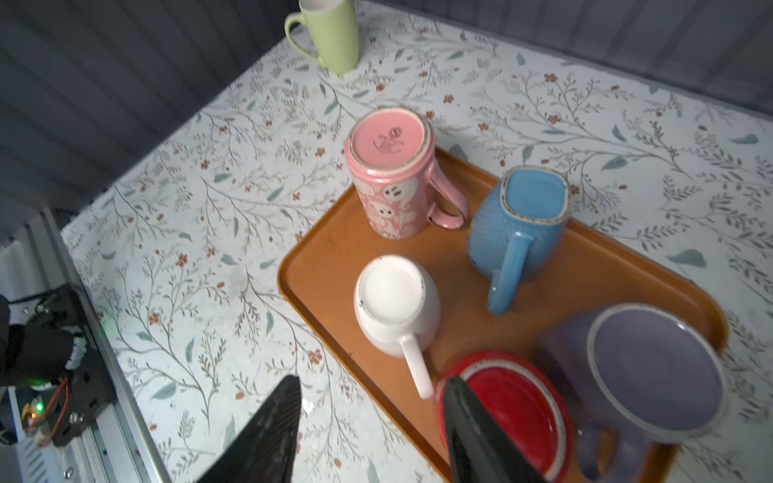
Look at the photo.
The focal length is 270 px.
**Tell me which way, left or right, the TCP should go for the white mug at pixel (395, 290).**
right

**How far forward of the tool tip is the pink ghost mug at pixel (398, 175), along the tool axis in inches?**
approximately 6.6 inches

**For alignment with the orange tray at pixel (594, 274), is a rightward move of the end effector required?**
yes

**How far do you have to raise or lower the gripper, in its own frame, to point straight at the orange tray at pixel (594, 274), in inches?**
down 2.8 inches

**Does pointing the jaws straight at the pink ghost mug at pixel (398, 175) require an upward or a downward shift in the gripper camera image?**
up

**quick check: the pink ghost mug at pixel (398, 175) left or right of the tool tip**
right

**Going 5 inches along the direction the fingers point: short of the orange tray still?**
yes

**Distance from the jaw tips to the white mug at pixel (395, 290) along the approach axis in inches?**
approximately 4.1 inches

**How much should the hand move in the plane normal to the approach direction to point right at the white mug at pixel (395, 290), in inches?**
right 0.8 inches and down 1.6 inches

